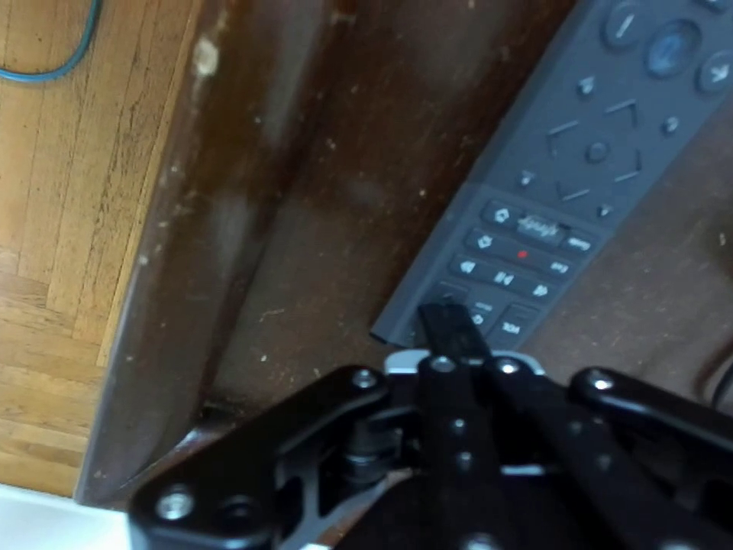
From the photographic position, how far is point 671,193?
17.9 cm

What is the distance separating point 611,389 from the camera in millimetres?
119

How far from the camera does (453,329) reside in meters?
0.15

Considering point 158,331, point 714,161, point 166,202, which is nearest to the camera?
point 166,202

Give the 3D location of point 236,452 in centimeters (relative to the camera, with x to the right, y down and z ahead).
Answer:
(-2.2, 3.0, 9.5)

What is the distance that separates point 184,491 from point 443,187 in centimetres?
11.4

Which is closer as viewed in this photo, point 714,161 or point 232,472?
point 232,472

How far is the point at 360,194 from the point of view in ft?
0.55

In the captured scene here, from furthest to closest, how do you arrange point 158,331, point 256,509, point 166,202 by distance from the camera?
point 158,331, point 166,202, point 256,509

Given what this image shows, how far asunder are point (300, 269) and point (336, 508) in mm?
83

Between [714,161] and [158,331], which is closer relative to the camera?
[158,331]

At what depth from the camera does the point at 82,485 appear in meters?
0.18

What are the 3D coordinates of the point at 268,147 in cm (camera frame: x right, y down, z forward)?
(-2.4, -3.1, 13.7)

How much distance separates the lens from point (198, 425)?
203mm

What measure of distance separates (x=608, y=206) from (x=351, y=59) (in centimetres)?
7.9

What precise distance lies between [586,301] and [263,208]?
118mm

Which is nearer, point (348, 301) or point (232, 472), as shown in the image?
point (232, 472)

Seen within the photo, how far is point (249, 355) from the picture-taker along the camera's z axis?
19.7 cm

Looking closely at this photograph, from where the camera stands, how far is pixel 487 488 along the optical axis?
0.268 feet

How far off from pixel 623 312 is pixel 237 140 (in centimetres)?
14.9

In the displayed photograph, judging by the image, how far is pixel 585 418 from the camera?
4.02 inches

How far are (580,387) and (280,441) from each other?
0.07 m

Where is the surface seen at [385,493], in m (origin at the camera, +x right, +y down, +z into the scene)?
(0.003, 0.036, 0.092)
